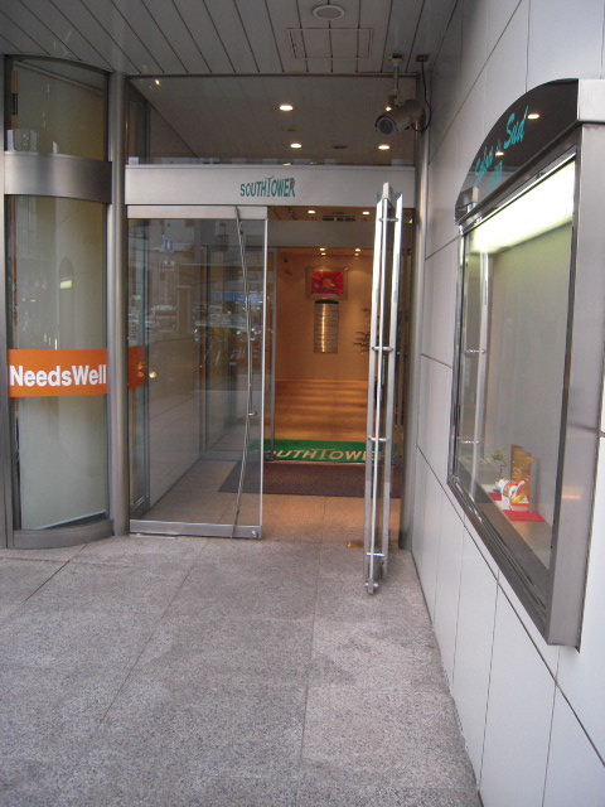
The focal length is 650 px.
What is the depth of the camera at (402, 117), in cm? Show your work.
Edges: (374, 123), (424, 110)
Real span ≈ 30.2 cm
Apparent span = sqrt((424 - 374)^2 + (123 - 110)^2) = 52 px
Distance from the camera = focal length * real span / apparent span = 650 * 30.2 / 52 = 377.5 cm
